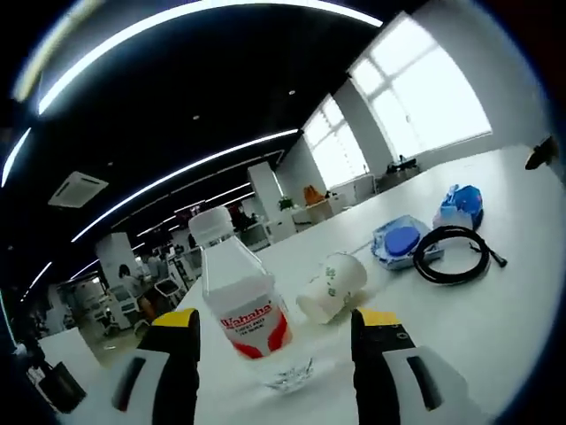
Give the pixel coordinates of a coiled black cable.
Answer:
[453,255]

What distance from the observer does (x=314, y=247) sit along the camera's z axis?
642 millimetres

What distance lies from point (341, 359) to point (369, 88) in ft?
9.779

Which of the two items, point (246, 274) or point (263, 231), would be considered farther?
point (263, 231)

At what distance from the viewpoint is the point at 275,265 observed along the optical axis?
0.628 metres

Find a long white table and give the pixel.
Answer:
(495, 292)

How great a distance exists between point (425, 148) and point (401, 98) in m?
0.683

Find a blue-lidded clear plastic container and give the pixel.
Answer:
(400, 242)

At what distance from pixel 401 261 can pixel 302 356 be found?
200mm

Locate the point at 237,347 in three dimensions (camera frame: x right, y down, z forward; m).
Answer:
(-0.035, 0.103, 0.127)

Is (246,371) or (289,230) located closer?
(246,371)

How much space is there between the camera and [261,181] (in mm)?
4872

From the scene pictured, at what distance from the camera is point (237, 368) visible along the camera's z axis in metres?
0.189

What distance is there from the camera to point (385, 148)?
2.174 meters

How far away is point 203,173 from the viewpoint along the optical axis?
14.340 feet

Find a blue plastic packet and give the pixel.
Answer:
[460, 205]

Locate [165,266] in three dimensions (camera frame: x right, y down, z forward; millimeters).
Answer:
(-1639, 638, 2274)

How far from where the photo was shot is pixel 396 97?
1.627 metres

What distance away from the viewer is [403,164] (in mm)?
1724

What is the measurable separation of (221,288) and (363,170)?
3247 mm

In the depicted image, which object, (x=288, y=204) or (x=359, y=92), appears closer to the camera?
(x=359, y=92)
